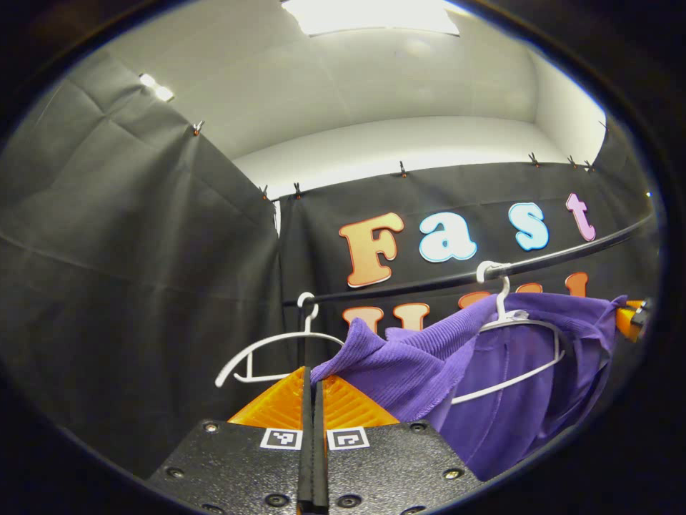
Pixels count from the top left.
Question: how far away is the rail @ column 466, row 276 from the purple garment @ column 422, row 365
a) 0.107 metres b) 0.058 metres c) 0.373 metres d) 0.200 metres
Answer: d

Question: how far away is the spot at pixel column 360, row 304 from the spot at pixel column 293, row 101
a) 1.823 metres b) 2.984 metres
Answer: a

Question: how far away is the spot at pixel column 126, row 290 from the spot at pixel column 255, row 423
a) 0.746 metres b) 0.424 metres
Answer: b

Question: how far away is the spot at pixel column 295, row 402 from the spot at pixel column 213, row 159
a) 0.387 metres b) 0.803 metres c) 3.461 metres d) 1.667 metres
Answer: b

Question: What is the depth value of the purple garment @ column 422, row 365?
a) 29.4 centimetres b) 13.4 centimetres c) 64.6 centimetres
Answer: b

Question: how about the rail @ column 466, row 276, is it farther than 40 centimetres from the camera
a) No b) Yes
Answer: a

